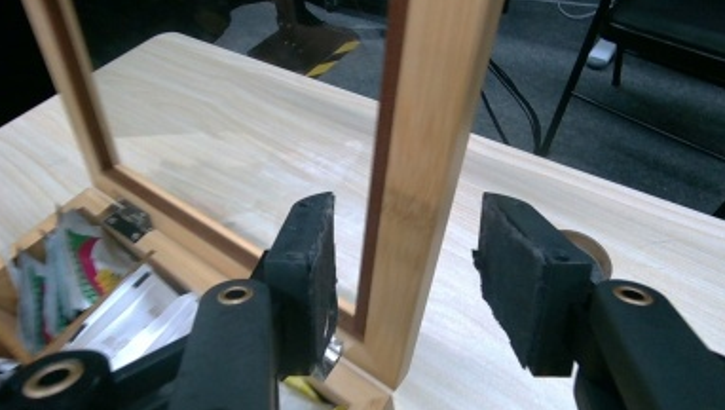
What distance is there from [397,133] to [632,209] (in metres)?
0.27

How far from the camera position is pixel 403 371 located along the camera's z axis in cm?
17.5

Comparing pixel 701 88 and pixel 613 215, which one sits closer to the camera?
pixel 613 215

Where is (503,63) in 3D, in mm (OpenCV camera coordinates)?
(507, -506, 1451)

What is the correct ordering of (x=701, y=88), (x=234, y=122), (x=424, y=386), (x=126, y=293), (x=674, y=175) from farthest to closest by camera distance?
(x=701, y=88), (x=674, y=175), (x=424, y=386), (x=126, y=293), (x=234, y=122)

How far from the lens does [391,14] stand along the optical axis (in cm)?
9.7

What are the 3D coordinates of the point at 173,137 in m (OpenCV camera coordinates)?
(-0.091, -0.033, 0.201)

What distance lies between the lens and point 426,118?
106mm

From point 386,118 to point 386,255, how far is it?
0.157 ft

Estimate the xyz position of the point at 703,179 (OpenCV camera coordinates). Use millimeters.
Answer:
(913, -69, 1075)

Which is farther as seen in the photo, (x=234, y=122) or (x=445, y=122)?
(x=234, y=122)

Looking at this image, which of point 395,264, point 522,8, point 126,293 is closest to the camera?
point 395,264

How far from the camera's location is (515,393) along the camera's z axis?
235 mm

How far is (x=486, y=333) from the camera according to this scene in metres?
0.26

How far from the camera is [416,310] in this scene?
14.8cm

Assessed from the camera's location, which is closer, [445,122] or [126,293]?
[445,122]

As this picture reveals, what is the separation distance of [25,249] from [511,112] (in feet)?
4.25

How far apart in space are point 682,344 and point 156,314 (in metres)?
0.23

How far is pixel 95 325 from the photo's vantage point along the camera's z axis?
209 mm

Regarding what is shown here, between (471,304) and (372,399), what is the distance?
0.398ft

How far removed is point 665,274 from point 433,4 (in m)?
0.27

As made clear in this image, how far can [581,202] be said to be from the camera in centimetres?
31.2

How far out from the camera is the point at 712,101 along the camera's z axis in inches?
48.67
